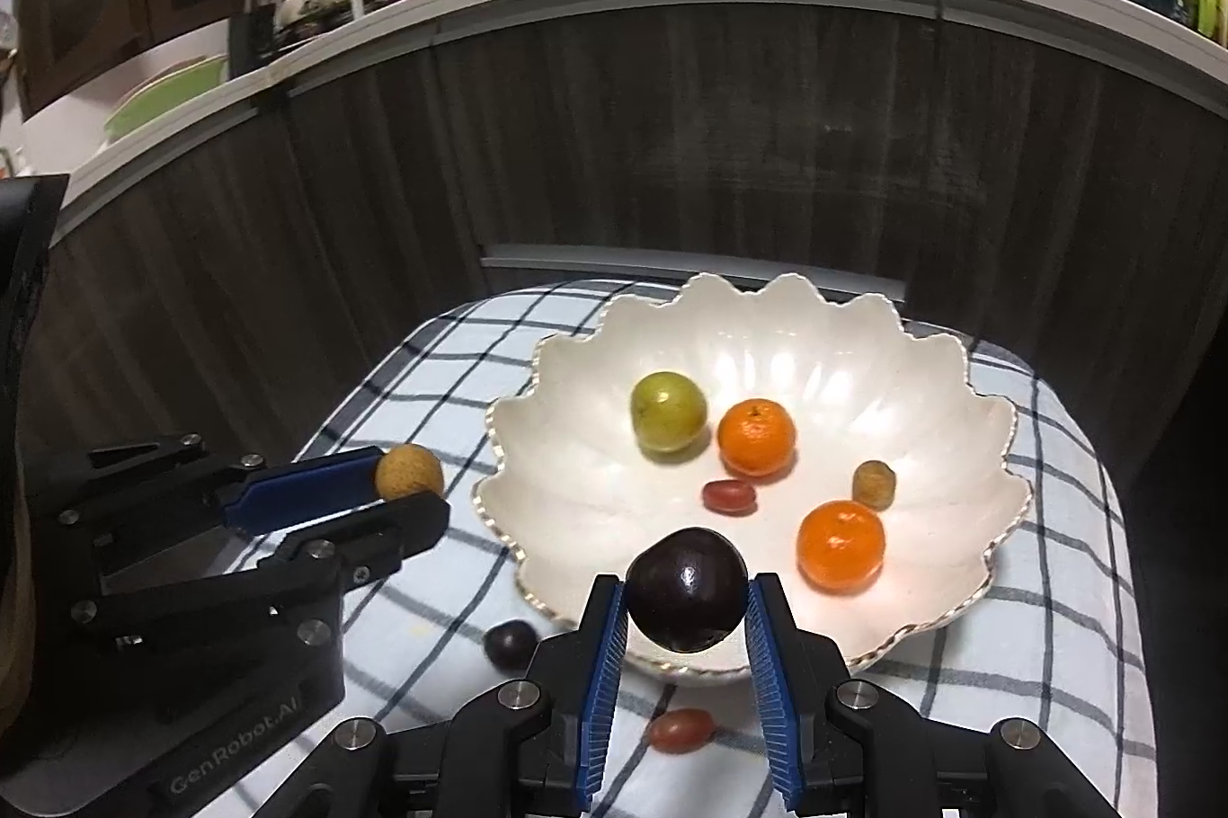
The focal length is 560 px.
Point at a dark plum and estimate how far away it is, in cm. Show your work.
Position in the image: (687, 601)
Endpoints: (637, 626), (741, 557)
Apparent span = √((741 − 637)² + (626 − 557)²) = 125 px
Real span ≈ 2.7 cm
Distance = focal length × real span / apparent span = 560 × 2.7 / 125 = 12.1 cm
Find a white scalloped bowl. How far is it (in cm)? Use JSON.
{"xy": [858, 363], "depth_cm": 35.7}
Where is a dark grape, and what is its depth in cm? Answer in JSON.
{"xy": [510, 644], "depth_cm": 24.4}
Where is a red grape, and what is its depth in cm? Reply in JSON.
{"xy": [680, 729], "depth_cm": 21.7}
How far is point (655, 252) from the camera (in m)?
0.672
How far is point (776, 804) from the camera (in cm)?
20.0
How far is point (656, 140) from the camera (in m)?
0.564
